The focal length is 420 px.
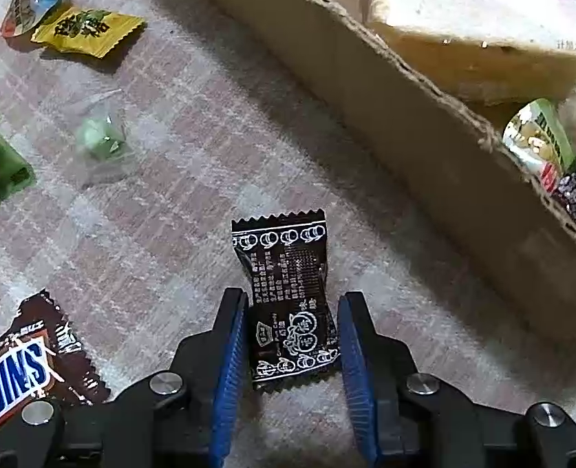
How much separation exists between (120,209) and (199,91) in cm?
5.1

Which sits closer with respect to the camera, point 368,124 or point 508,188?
point 508,188

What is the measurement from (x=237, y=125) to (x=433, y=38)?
0.072 metres

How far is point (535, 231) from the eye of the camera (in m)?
0.076

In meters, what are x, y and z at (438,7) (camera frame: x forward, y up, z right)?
(0.104, 0.064, 0.044)

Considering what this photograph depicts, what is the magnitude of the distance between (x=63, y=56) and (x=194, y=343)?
0.140m

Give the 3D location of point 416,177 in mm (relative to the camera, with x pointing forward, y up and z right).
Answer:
(114, 15, 36)

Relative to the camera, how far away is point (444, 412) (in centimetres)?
7.3

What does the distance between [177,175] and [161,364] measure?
2.49 inches

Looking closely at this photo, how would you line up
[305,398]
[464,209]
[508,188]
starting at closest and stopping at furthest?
[508,188] → [464,209] → [305,398]

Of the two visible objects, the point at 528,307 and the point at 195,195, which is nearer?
the point at 528,307

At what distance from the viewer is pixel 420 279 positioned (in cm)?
12.9

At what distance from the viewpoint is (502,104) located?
0.125m

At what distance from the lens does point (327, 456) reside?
0.390ft

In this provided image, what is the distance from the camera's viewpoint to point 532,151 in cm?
10.2

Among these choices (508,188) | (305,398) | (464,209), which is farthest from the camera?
(305,398)

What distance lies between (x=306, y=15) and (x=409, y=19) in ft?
0.112

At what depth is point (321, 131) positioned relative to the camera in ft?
0.462

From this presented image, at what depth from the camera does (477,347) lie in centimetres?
12.3

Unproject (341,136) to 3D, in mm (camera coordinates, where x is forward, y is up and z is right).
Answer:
(140, 33, 18)

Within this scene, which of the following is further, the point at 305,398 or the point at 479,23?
the point at 305,398

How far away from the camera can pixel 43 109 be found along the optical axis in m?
0.150
